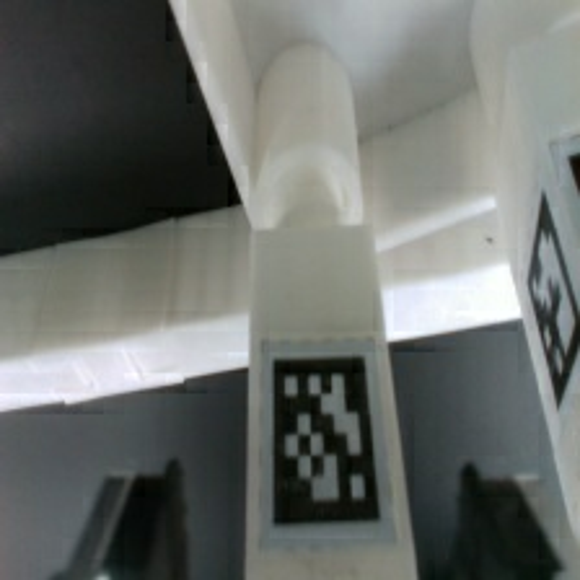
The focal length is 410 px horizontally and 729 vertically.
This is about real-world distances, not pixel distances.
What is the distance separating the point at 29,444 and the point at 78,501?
5.2 cm

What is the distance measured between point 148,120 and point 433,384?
0.554ft

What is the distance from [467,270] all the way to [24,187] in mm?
160

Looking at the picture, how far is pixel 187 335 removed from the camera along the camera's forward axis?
0.145 m

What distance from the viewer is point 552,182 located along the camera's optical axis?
0.081 m

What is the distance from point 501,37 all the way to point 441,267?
0.154ft

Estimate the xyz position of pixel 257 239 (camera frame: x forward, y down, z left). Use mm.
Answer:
(86, -5, 8)

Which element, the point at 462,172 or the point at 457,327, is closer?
the point at 462,172

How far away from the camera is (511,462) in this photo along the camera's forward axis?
0.282m

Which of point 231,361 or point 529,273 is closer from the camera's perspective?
point 529,273

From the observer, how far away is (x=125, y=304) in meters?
0.150

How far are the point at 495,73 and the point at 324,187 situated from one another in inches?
1.83

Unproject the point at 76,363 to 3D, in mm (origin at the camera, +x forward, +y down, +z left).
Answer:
(150, 16, 80)

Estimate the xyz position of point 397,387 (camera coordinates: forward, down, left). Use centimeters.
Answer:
(23.0, 3.2, -5.8)

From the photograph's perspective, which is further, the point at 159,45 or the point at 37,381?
the point at 37,381

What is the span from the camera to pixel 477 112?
0.430 ft

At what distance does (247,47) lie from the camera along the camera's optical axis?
0.406ft

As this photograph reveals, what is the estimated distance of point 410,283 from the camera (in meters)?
0.139

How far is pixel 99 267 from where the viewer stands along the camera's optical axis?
0.158 m

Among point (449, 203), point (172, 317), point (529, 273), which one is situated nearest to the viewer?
point (529, 273)

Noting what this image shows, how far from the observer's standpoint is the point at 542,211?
0.282 feet

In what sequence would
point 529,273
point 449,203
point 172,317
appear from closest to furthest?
point 529,273, point 449,203, point 172,317

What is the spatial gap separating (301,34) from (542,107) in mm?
68
